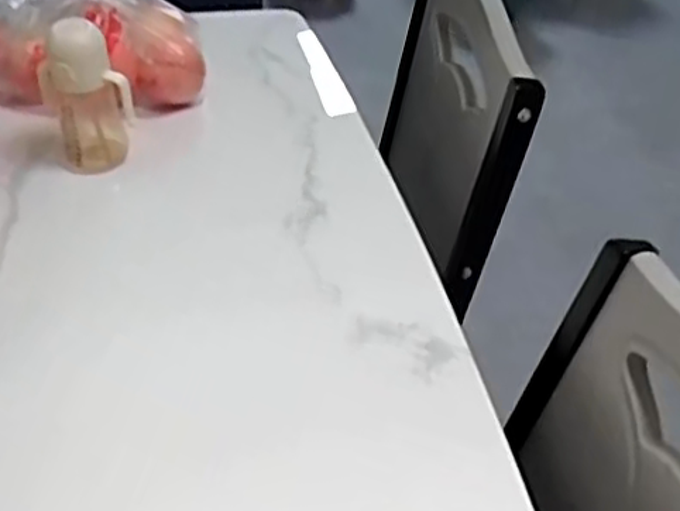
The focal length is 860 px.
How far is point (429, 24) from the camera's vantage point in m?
1.204

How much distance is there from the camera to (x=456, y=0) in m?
1.137

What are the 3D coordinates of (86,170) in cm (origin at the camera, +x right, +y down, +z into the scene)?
(-30.3, -10.2, 102.5)

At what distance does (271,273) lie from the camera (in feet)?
3.041

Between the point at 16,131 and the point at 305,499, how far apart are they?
604 millimetres

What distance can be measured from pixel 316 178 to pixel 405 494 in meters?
0.418

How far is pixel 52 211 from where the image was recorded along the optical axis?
990 mm

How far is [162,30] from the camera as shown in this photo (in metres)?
1.075

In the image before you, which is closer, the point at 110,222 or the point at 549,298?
the point at 110,222

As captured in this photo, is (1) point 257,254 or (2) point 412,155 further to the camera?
(2) point 412,155

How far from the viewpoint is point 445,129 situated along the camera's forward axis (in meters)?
1.088

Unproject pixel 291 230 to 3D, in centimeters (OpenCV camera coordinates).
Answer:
(-5.4, -2.8, 95.4)

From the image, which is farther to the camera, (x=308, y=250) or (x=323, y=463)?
(x=308, y=250)

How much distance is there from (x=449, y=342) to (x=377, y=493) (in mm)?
162

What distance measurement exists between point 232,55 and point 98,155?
11.23 inches

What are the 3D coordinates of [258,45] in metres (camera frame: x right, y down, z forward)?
(-0.119, -0.307, 1.253)

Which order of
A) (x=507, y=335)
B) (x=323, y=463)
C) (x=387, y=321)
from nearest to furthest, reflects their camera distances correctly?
(x=323, y=463) → (x=387, y=321) → (x=507, y=335)

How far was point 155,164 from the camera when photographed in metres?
1.071

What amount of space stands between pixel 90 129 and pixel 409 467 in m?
0.563

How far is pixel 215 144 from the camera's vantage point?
1109mm

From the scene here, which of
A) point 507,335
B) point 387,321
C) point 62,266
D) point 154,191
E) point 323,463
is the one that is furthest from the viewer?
point 507,335

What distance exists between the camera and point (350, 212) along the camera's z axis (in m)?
0.951

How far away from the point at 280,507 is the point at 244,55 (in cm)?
70.9
